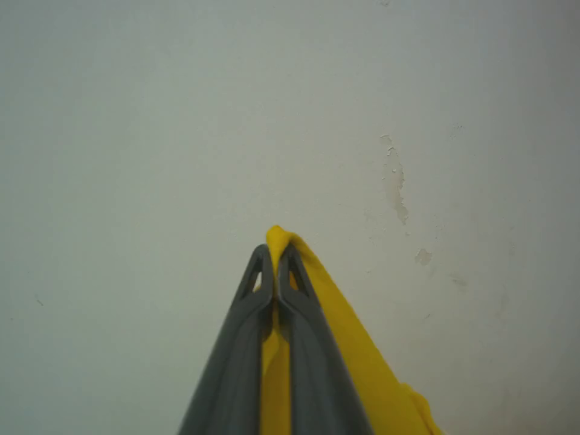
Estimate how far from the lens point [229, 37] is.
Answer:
11.2 inches
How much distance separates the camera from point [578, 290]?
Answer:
12.4 inches
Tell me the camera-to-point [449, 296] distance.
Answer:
11.6 inches
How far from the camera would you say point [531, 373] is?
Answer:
12.7 inches
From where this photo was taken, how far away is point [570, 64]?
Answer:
13.7 inches
